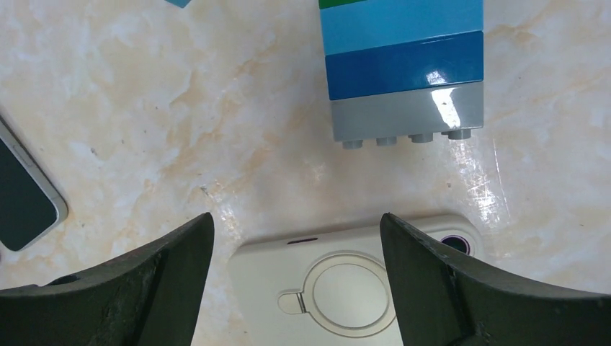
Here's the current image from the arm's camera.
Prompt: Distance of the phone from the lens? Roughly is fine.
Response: ~22 centimetres.

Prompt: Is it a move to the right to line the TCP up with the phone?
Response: No.

